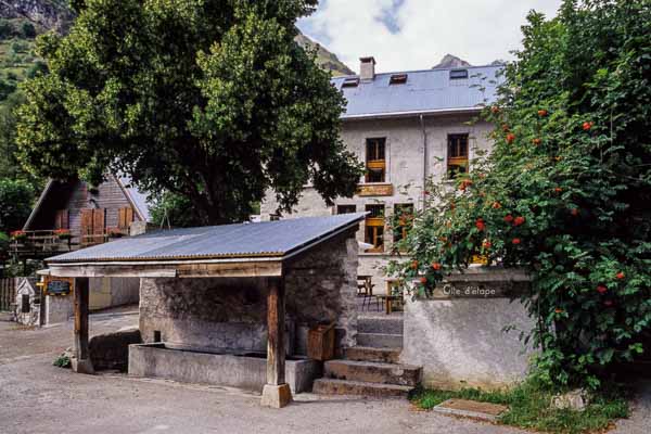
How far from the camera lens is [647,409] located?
21.2 feet

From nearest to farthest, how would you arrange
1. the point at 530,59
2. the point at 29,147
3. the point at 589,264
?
the point at 589,264
the point at 530,59
the point at 29,147

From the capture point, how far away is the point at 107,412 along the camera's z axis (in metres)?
7.30

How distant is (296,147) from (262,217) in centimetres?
1166

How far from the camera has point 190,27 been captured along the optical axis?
12250 millimetres

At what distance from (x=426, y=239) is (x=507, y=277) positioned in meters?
1.15

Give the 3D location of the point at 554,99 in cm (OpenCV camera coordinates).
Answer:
(319, -164, 779)

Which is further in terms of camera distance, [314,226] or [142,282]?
[142,282]

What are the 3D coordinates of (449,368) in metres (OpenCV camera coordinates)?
(1.71, 2.08, 7.71)

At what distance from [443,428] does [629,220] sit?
3514 millimetres

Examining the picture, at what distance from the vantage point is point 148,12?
11.8 meters

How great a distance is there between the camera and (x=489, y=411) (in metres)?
6.73

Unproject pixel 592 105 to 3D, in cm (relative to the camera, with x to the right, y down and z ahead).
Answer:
(350, -145, 733)

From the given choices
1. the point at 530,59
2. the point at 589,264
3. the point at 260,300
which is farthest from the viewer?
the point at 260,300

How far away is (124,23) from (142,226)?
757 centimetres

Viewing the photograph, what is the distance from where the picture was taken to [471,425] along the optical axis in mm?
6438

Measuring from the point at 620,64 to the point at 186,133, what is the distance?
9.08 m

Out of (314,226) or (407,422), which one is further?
(314,226)

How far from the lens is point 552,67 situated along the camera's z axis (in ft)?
26.5

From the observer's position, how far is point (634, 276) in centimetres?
622

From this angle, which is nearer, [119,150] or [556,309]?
[556,309]

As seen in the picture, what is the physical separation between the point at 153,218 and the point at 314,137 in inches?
465

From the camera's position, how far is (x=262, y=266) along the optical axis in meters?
7.54
